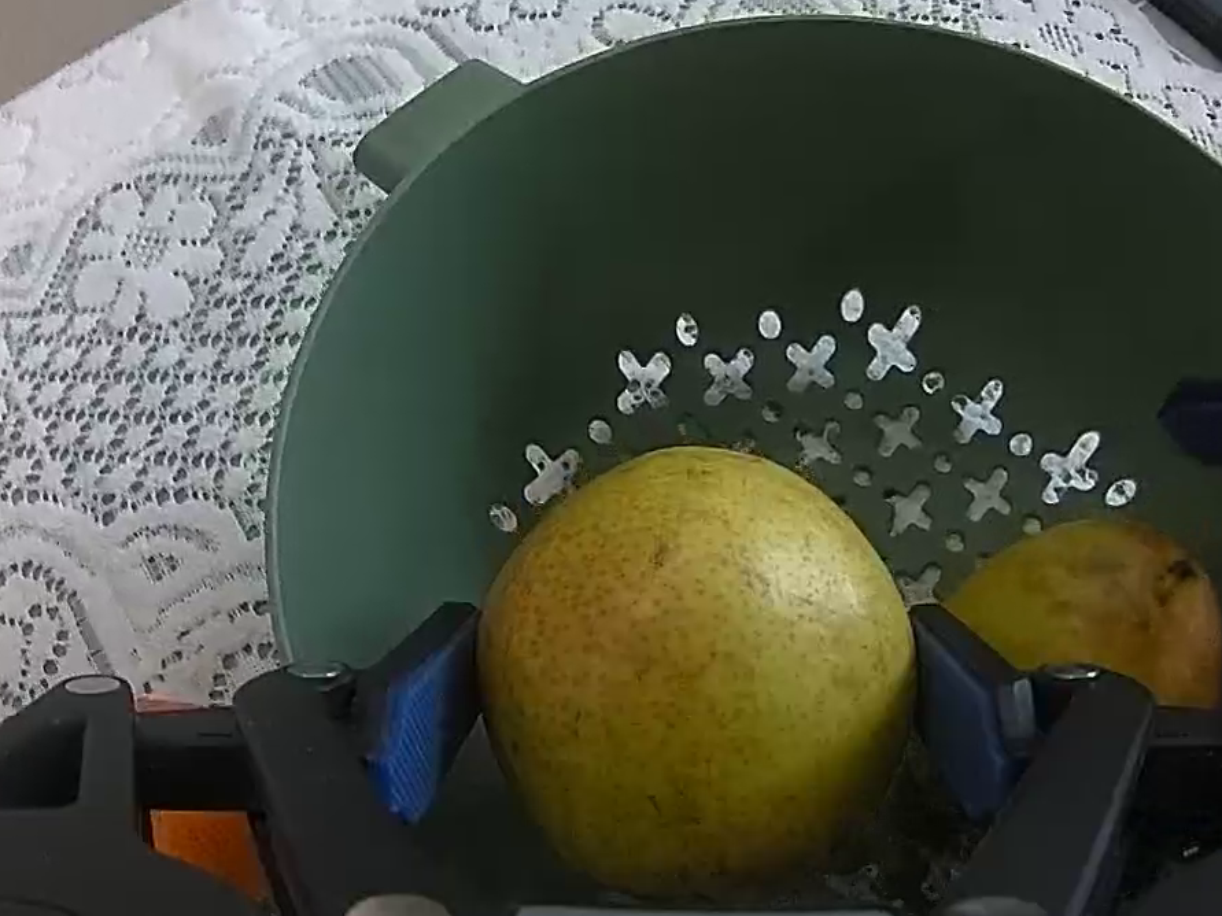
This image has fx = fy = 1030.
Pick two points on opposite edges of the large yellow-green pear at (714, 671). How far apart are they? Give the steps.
Actual size ~ 5.7 cm
Edge pixels: (481, 678), (914, 666)
Size in the image = sqrt((914 - 481)**2 + (678 - 666)**2) = 433 px
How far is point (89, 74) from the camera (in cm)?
29.8
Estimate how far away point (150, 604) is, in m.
0.210
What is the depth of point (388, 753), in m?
0.101
